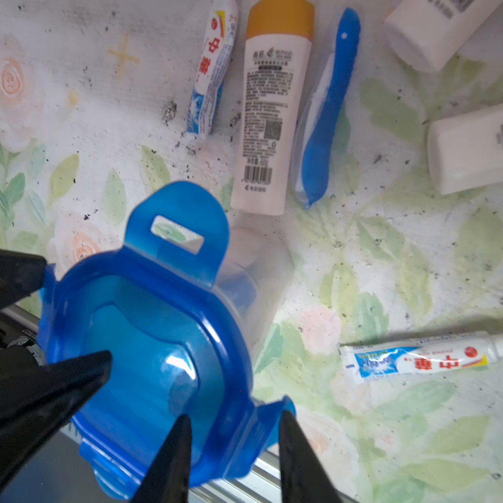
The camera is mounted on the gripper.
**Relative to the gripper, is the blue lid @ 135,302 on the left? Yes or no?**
Yes

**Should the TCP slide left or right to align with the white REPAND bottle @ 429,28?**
Right

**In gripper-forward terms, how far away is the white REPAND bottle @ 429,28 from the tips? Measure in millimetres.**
115 millimetres

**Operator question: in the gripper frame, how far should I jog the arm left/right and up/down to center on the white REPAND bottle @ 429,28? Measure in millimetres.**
98 millimetres right; 123 millimetres up

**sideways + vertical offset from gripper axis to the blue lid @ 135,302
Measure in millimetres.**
32 millimetres left; 36 millimetres up

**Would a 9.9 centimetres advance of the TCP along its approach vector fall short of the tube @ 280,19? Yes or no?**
Yes

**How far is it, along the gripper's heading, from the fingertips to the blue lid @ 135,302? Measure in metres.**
0.014 metres

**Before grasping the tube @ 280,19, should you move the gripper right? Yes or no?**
Yes

